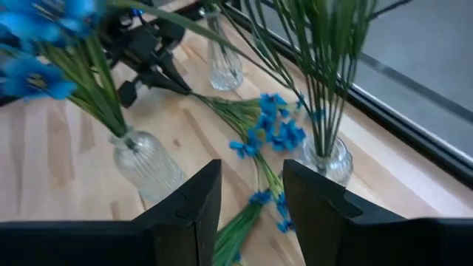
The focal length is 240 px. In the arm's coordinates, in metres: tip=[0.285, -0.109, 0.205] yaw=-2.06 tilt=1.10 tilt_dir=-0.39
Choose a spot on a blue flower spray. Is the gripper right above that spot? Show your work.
Blue flower spray: at (270, 131)
Going straight down, the gripper lands: below the picture
Offset right in the picture ≈ 0.010 m
Offset up in the picture ≈ 0.194 m
Picture right, in the arm's axes = (cos(yaw), sin(yaw)) = (cos(-2.06), sin(-2.06)) = (-0.470, -0.883)
Picture up, in the arm's axes = (-sin(yaw), cos(yaw)) = (0.883, -0.470)
Move = offset right * picture right + offset up * picture up = 0.010 * (-0.470, -0.883) + 0.194 * (0.883, -0.470) = (0.167, -0.100) m
Target = tip + move = (0.285, -0.109) + (0.167, -0.100) = (0.452, -0.209) m
Length of the move = sqrt(0.167^2 + (-0.100)^2) = 0.195 m
Lined up (within 0.02 m)? 0.195 >= 0.02, so no
